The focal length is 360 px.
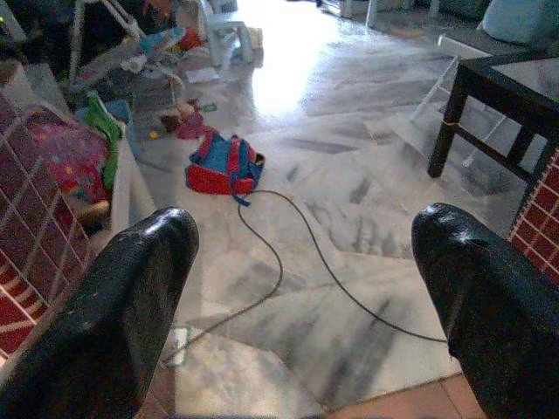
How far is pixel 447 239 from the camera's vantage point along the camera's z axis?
0.270 ft

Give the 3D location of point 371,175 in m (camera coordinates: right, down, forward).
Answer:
(0.333, -0.119, 1.309)

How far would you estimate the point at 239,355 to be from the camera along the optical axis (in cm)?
83.0

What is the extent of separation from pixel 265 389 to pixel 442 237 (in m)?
0.79

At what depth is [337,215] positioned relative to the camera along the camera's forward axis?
115.9 centimetres

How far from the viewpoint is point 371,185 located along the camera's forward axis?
1.26 m

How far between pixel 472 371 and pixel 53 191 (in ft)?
1.49

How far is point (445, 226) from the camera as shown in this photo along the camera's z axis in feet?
0.28

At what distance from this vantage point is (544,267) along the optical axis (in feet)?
2.46

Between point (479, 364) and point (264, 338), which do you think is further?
point (264, 338)

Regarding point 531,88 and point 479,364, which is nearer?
point 479,364

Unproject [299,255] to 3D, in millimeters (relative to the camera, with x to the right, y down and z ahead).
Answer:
(56, 136, 1040)

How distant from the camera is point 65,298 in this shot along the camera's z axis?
0.208 feet

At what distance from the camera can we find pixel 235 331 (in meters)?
0.88

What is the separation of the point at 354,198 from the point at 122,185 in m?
0.73

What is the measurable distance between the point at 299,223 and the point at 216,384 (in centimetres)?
52.5
